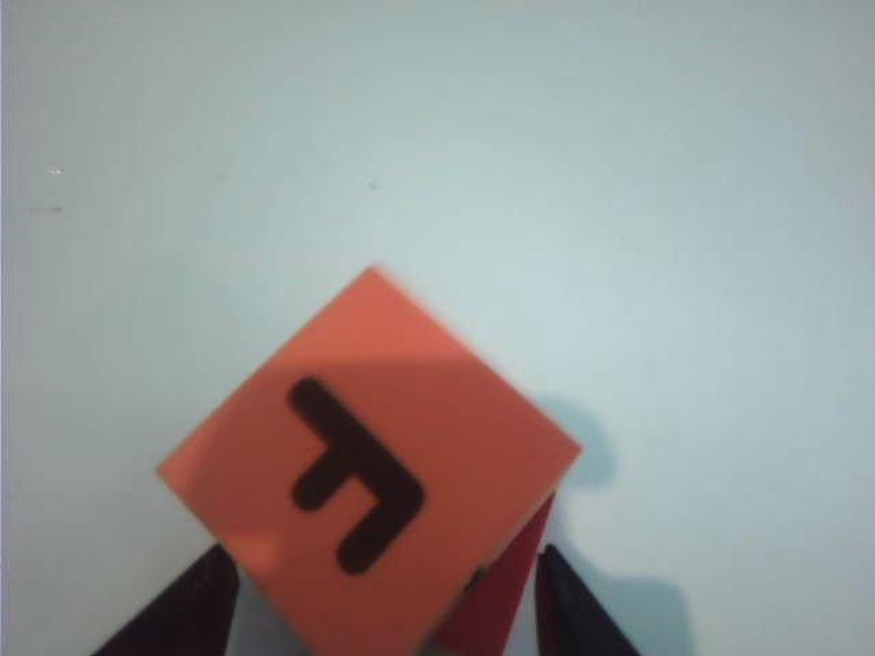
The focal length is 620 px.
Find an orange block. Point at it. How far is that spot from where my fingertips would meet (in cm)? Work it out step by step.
Where the fingertips would meet: pixel (387, 568), depth ≈ 9.6 cm
Orange block: pixel (372, 468), depth ≈ 9.9 cm
Forward = object depth - fingertip depth = 9.9 - 9.6 = 0.3 cm
Right of the fingertips ≈ -0.3 cm
Down from the fingertips ≈ -1.5 cm
Total distance = √(forward² + right² + down²) = √(0.3² + (-0.3)² + (-1.5)²) = 1.6 cm
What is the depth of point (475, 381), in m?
0.103
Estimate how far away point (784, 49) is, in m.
0.248
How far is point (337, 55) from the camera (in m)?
0.265
